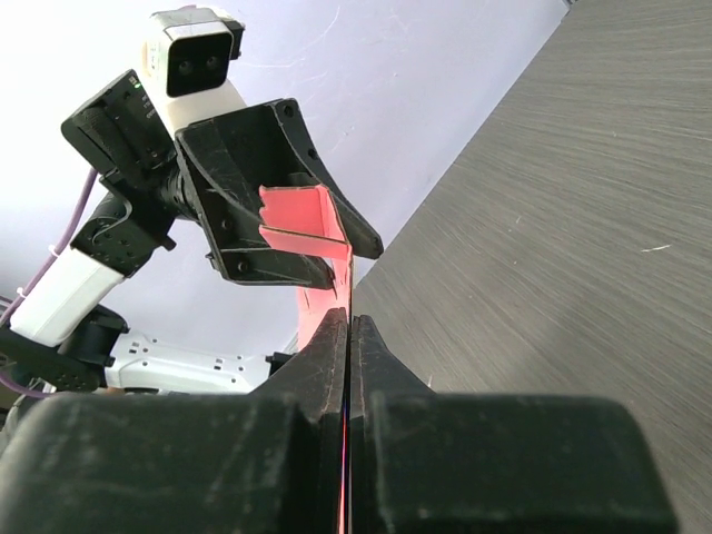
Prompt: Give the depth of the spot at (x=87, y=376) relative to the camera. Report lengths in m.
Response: approx. 0.493 m

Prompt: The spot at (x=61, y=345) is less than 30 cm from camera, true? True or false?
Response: false

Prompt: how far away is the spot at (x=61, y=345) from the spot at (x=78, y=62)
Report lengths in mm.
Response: approx. 417 mm

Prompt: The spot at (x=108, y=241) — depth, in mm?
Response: approx. 360 mm

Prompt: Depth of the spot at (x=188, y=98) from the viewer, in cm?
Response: approx. 26.2 cm

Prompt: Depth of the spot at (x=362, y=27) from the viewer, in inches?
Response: approx. 27.7 in

